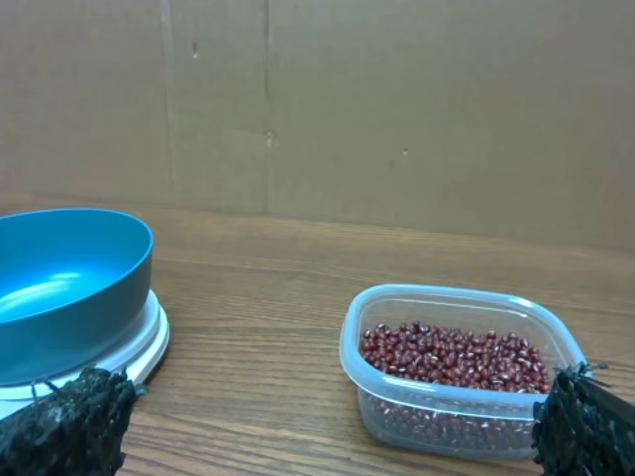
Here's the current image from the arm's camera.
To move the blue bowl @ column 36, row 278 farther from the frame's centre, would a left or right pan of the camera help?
Right.
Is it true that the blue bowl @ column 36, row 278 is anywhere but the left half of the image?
No.
